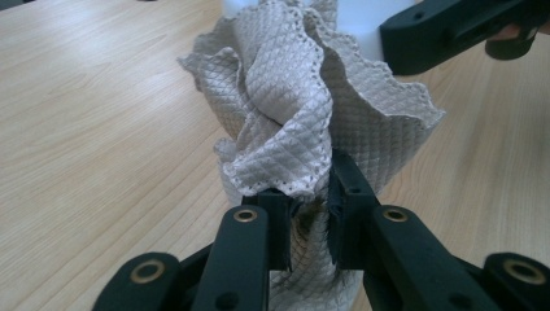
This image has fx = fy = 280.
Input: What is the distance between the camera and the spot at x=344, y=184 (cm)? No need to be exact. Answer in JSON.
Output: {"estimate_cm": 8}
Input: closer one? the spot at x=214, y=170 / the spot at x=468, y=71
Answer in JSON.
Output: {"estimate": "spot at x=214, y=170"}
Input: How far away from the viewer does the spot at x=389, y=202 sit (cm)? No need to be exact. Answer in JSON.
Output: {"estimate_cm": 19}
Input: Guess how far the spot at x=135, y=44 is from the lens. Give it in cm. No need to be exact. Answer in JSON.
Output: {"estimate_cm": 30}
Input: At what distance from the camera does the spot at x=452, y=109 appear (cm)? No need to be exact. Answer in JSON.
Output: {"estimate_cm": 26}
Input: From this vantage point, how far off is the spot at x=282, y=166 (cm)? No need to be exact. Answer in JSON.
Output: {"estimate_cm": 8}
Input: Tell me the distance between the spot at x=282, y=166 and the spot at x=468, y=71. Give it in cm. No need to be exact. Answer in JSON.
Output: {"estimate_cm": 32}
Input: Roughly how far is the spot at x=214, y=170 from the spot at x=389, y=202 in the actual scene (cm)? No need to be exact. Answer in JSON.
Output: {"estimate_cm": 13}
